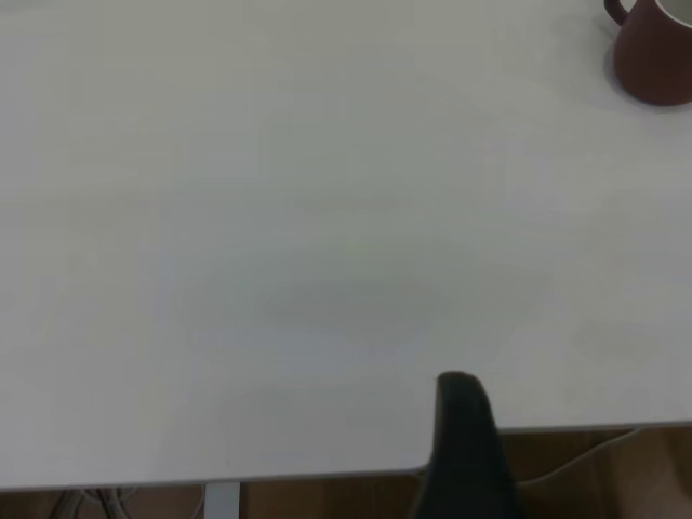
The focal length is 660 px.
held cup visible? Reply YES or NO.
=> NO
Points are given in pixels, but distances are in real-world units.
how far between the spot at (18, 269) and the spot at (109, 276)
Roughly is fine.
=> Looks like 7cm.
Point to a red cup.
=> (654, 55)
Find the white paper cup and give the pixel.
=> I don't see any white paper cup in this image.
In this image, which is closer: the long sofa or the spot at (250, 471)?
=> I can't spot any long sofa.
